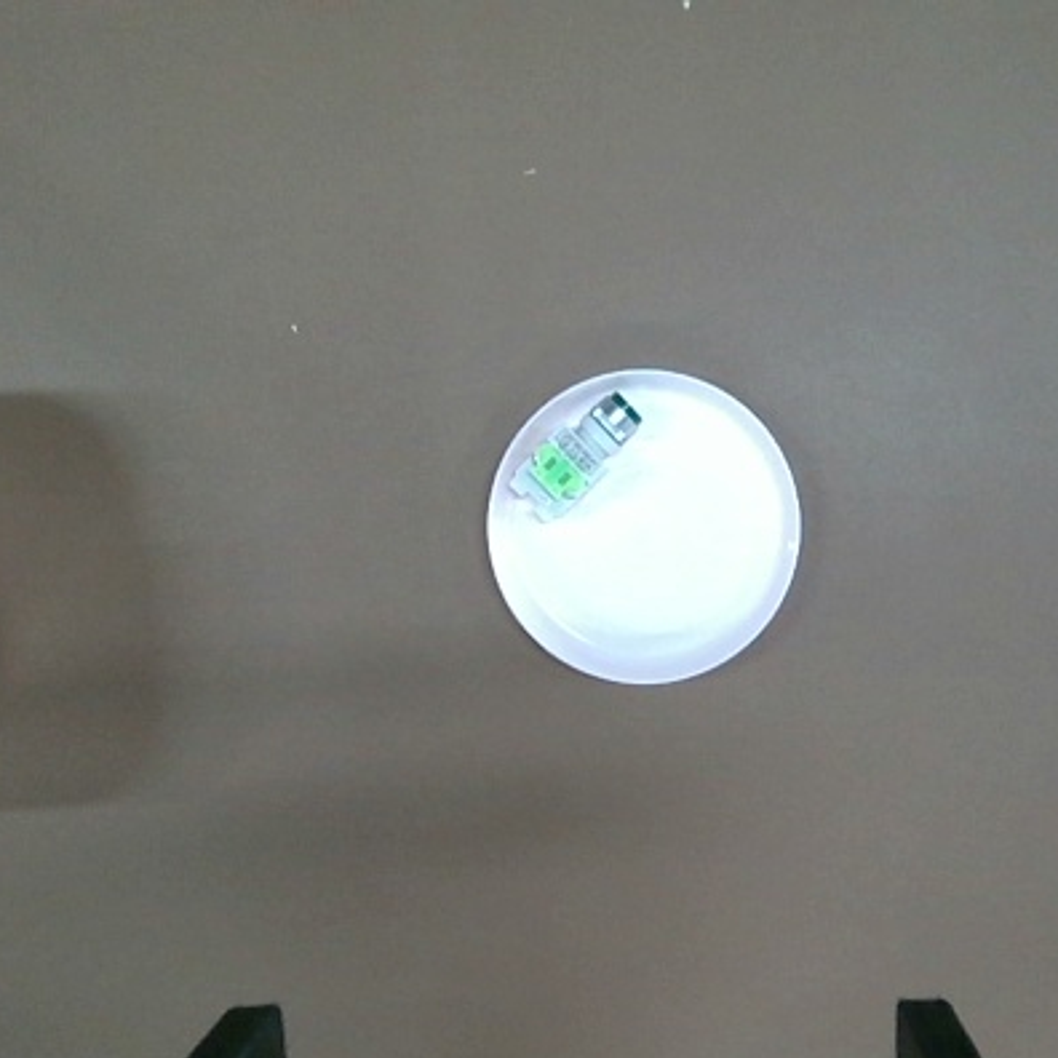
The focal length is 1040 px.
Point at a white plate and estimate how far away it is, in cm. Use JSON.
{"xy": [669, 562], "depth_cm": 62.5}
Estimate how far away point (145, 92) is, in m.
0.594
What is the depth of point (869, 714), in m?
0.638
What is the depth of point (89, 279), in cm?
60.9
